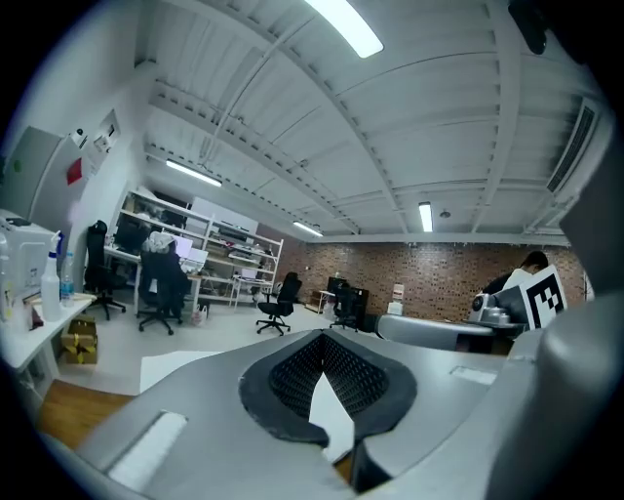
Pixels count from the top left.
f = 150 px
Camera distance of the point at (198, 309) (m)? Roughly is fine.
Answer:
approximately 1.82 m
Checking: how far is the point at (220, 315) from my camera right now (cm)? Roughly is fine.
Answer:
approximately 237 cm
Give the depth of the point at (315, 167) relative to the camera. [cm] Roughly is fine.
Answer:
approximately 225 cm
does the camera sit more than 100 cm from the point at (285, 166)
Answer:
yes
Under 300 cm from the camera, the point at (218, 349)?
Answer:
yes
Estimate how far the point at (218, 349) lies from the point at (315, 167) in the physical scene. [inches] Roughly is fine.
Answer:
approximately 116 in
